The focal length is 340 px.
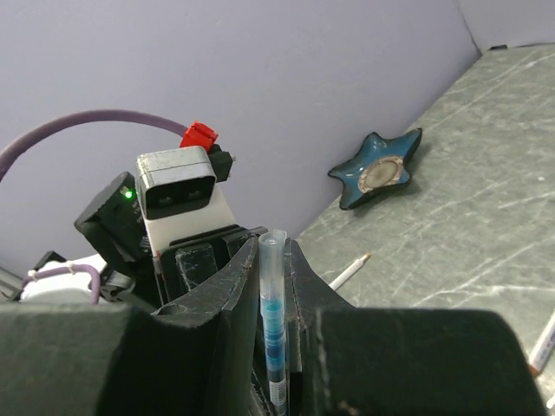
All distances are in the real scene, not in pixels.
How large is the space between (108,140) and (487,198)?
0.638 meters

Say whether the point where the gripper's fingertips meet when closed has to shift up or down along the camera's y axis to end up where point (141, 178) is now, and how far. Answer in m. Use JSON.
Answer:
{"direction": "up", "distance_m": 0.034}

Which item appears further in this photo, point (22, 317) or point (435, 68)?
point (435, 68)

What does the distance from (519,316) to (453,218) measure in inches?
7.04

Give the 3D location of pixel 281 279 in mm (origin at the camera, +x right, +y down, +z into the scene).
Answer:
(-1, 31, 145)

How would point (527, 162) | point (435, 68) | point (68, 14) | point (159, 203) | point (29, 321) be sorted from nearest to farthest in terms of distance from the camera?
point (29, 321) < point (159, 203) < point (527, 162) < point (68, 14) < point (435, 68)

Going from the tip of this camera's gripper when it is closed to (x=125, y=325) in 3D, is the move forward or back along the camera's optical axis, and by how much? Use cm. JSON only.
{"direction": "back", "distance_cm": 11.5}

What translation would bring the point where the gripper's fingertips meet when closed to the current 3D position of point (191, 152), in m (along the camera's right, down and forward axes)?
(-0.050, -0.051, 0.054)

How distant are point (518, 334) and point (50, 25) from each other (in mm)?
773

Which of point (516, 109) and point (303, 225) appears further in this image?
point (303, 225)

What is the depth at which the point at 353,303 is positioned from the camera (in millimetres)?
543

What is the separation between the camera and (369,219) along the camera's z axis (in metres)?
0.646

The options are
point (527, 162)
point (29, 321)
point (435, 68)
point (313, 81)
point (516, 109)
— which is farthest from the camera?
point (435, 68)

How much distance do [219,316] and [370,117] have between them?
758 mm

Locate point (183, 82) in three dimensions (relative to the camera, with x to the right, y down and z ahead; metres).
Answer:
(-0.183, -0.225, 0.618)

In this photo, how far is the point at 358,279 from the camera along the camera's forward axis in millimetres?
569

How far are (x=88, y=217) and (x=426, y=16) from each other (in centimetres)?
77.5

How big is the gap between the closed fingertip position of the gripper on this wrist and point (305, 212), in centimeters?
64.4

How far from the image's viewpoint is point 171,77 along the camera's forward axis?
23.97 inches

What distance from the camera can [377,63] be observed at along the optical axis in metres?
0.725

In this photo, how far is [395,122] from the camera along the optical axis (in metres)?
0.787

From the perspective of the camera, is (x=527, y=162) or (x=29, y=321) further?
(x=527, y=162)

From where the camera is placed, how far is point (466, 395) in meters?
0.030

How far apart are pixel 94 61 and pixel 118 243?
1.465 ft

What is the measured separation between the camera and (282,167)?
735mm

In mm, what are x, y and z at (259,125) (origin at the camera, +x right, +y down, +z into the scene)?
(-48, -163, 689)

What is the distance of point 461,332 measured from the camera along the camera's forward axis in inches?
1.30
